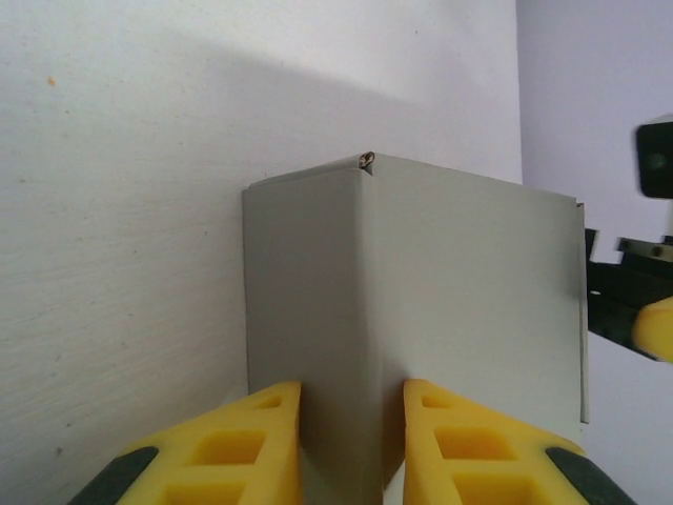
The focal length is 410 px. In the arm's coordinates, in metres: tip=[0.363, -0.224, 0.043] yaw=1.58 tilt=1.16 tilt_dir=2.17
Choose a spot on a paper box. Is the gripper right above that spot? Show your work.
Paper box: pixel (473, 296)
Spot straight below the gripper: (247, 390)
Gap right in the image ≈ 0.029 m
Gap up in the image ≈ 0.025 m
Image right, in the arm's axes = (cos(yaw), sin(yaw)) = (cos(1.58), sin(1.58)) = (-0.009, 1.000)
Image up, in the arm's axes = (-sin(yaw), cos(yaw)) = (-1.000, -0.009)
Move = gap right × image right + gap up × image up = 0.029 × (-0.009, 1.000) + 0.025 × (-1.000, -0.009) = (-0.025, 0.029) m
Goal = tip + move = (0.363, -0.224) + (-0.025, 0.029) = (0.338, -0.195) m
Distance to move = √((-0.025)² + 0.029²) = 0.038 m
Lined up (within 0.02 m)? 0.038 ≥ 0.02, so no
